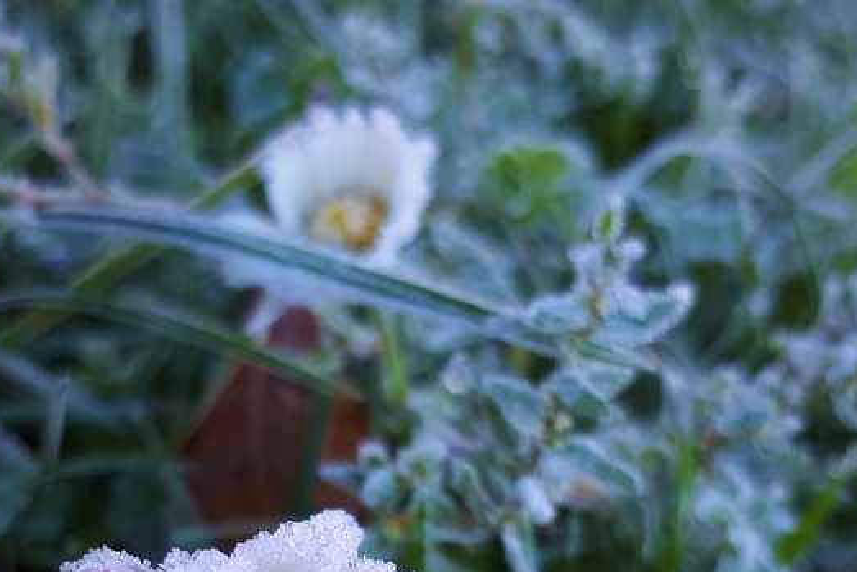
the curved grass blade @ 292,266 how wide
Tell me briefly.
About 3 millimeters, judging by the image.
